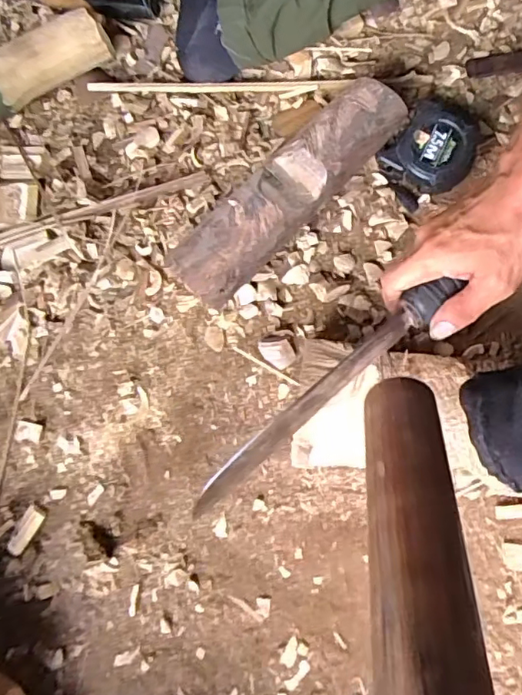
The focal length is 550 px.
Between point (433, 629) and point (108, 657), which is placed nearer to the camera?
point (433, 629)

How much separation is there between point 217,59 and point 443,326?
1.214 ft

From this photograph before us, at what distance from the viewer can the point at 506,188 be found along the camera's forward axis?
13.85 inches

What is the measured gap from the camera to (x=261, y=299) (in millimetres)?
553

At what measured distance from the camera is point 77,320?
1.874 feet

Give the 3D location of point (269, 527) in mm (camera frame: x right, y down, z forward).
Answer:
(11, 150, 533)

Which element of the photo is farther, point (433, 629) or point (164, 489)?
point (164, 489)

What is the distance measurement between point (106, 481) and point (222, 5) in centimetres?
46.8

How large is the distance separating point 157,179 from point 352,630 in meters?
0.46

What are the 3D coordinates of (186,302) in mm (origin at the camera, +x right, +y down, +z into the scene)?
(-72, -50, 560)

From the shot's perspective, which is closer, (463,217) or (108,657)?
(463,217)

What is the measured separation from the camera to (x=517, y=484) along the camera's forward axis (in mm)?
464

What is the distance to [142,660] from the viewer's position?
1.703 feet

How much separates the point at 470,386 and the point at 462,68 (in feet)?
1.19

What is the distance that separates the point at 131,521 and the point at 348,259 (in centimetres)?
31.0

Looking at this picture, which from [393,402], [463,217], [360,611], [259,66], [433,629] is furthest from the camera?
[259,66]

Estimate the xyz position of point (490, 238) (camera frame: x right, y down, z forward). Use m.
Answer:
(0.155, -0.074, 0.354)

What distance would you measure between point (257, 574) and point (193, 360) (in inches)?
7.61

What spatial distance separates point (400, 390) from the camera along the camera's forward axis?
412mm

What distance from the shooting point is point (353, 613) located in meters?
0.52

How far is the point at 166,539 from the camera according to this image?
1.772 feet

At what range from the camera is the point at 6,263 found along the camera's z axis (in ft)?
1.87

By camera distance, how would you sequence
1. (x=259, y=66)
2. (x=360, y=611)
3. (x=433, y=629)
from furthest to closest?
1. (x=259, y=66)
2. (x=360, y=611)
3. (x=433, y=629)
